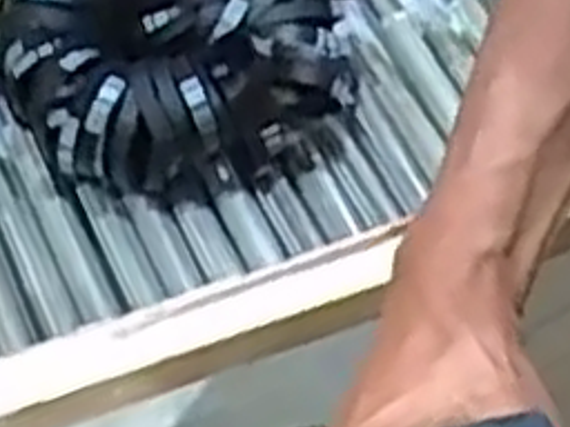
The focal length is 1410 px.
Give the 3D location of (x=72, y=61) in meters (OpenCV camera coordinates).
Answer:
(-0.174, -0.125, 1.149)

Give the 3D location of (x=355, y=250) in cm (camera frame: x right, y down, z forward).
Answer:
(3.1, 1.6, 61.3)

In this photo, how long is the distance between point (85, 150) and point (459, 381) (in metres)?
0.726

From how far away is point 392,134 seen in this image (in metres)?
1.247

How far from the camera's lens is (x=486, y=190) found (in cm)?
45.5

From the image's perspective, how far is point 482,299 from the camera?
17.41 inches

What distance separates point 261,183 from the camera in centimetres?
117.5

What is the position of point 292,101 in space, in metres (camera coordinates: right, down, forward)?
(0.006, -0.093, 1.169)

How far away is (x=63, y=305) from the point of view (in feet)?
3.792

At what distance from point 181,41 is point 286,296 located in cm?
62.5

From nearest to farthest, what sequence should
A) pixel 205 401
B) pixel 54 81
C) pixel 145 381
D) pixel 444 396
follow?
pixel 444 396 → pixel 145 381 → pixel 205 401 → pixel 54 81

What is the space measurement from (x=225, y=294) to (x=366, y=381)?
16.1 cm

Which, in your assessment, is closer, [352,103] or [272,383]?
[272,383]

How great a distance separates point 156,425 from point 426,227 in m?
0.260

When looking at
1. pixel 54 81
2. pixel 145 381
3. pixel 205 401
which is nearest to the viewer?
pixel 145 381

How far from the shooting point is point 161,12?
47.27 inches

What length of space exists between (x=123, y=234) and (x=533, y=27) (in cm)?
72.9

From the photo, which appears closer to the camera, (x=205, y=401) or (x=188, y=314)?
(x=188, y=314)

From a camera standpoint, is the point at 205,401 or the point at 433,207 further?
the point at 205,401

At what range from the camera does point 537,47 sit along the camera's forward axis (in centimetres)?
46.6

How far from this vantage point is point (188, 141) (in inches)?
46.22

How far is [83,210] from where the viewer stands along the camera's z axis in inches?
45.59

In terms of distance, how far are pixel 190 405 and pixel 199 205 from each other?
50.9cm
